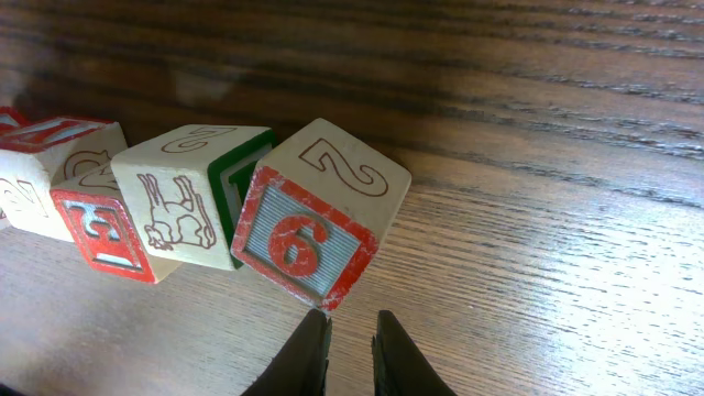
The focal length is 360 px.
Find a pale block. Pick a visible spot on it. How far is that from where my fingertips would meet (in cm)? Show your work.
Where the fingertips would meet: at (348, 328), depth ≈ 9.5 cm
Pale block: at (89, 201), depth ≈ 9.8 cm
Ahead = object depth - fingertip depth = 9.8 - 9.5 = 0.3 cm
Right of the fingertips ≈ -7.2 cm
Down from the fingertips ≈ -3.4 cm
Distance = √(ahead² + right² + down²) = √(0.3² + (-7.2)² + (-3.4)²) = 8.0 cm
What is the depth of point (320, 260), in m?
0.077
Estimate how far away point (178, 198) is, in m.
0.085
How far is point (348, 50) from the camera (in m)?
0.085
